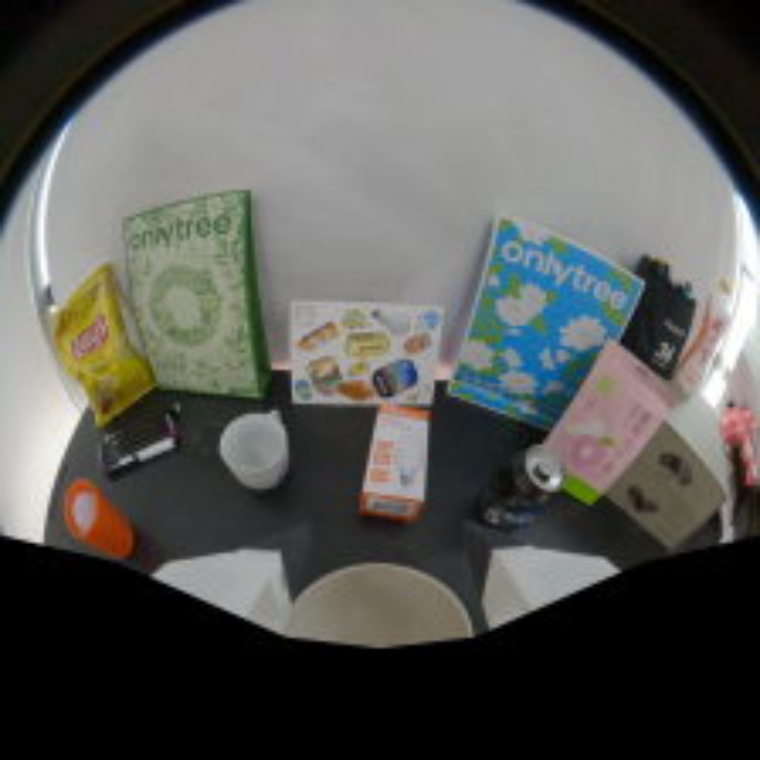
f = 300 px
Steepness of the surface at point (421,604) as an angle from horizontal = 64°
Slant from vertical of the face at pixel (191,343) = 6°
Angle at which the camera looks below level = 42°
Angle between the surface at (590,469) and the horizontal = 78°
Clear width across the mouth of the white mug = 69 mm
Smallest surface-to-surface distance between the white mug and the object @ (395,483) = 80 mm
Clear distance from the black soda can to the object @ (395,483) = 64 mm
